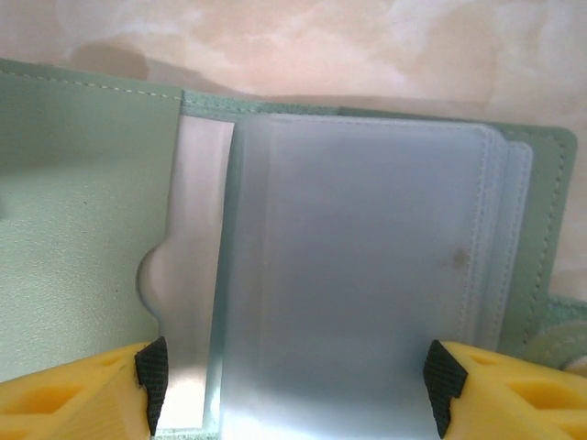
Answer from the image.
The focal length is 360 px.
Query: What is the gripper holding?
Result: The gripper isn't holding anything; its jaws are open.
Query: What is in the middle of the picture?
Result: It is a stack of clear, cloudy plastic sleeves with stitched edges.
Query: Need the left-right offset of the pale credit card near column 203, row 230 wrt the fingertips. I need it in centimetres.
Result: left by 2.8 centimeters
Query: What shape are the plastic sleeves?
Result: Rectangular with rounded corners
